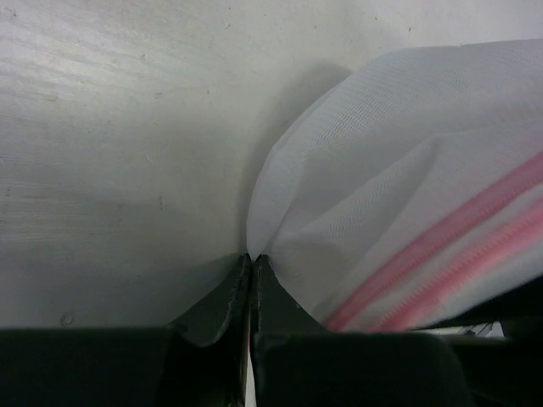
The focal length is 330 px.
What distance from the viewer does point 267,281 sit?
11.1 centimetres

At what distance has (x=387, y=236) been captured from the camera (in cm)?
15.9

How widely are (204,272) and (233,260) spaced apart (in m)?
0.015

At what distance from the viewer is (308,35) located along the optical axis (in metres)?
0.153

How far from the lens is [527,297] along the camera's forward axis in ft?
0.327

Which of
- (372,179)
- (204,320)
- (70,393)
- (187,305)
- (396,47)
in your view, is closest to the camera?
(70,393)

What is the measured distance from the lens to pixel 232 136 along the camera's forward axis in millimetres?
133

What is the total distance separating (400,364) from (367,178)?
0.141 meters

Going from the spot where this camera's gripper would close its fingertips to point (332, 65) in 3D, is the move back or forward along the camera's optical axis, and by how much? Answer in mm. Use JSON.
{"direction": "forward", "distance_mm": 21}

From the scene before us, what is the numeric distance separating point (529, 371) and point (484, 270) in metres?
0.032

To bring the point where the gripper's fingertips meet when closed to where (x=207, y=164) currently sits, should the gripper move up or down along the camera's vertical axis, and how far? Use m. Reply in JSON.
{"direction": "up", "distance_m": 0.040}

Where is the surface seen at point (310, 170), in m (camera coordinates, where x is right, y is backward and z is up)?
(0.016, -0.160, 0.018)

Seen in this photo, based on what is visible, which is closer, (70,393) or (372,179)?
(70,393)

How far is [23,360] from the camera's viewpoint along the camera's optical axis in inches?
1.23

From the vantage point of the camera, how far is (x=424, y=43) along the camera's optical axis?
0.238m

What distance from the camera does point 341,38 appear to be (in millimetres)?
170

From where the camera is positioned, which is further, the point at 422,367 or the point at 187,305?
the point at 187,305

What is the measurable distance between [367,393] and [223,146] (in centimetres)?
11.3

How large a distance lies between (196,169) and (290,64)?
0.066 metres

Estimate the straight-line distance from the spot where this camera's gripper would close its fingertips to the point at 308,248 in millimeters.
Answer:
26

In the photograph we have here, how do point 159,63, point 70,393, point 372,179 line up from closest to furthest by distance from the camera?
point 70,393
point 159,63
point 372,179

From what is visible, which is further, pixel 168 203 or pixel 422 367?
pixel 168 203

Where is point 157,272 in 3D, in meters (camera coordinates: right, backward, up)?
(-0.044, -0.120, -0.024)

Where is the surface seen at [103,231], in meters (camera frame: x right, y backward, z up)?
(-0.055, -0.105, -0.008)

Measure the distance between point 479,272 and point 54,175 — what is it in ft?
0.452

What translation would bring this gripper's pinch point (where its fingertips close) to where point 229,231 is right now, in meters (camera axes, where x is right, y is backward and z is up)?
(-0.012, 0.007, 0.014)

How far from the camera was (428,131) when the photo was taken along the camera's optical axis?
0.164 metres
